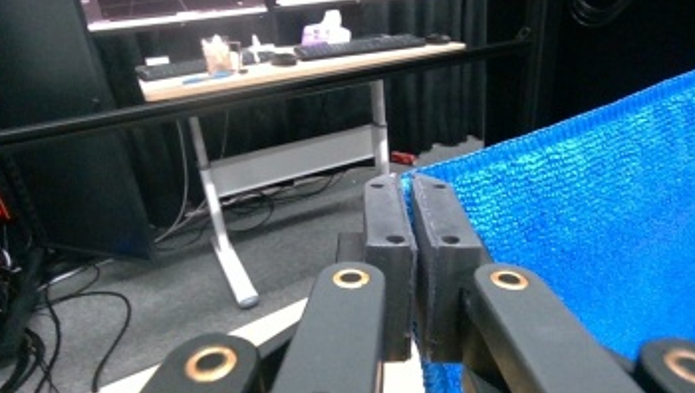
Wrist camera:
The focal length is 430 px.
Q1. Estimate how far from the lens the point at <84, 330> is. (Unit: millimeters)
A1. 1436

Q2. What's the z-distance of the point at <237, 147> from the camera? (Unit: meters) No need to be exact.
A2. 2.03

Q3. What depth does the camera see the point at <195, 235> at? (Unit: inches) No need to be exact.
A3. 75

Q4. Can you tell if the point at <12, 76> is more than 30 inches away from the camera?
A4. yes

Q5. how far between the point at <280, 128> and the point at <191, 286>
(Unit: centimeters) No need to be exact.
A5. 86

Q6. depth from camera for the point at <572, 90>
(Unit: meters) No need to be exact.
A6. 1.46

